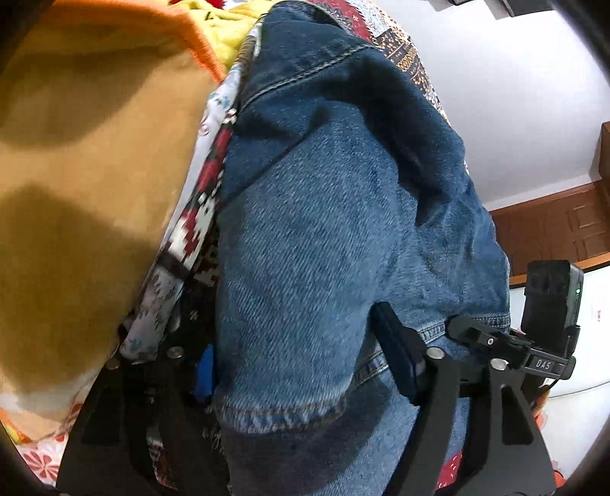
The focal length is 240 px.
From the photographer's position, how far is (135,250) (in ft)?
0.21

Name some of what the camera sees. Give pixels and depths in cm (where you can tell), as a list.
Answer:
- denim jeans [324,248]: 7.9 cm
- orange-brown blanket [95,172]

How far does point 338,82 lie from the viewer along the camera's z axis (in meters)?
0.09

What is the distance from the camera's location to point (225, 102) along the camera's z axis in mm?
92

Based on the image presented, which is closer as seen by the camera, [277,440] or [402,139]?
[277,440]

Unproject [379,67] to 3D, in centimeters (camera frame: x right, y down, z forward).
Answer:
(3.4, -8.0, 8.0)

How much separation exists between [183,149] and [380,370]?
131 millimetres

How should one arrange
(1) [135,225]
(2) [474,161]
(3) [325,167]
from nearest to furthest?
1. (1) [135,225]
2. (3) [325,167]
3. (2) [474,161]

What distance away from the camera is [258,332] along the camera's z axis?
2.81 inches

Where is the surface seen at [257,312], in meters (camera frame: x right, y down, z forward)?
(-0.016, 0.022, 0.073)

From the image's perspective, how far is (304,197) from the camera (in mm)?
80

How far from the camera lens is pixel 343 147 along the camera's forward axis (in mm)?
86

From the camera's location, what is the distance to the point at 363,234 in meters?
0.09

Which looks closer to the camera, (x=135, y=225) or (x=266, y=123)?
(x=135, y=225)

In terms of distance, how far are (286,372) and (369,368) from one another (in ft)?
0.17

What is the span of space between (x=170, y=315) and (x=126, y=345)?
0.99 inches

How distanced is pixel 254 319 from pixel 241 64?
0.13 meters

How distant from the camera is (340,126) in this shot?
0.09 m
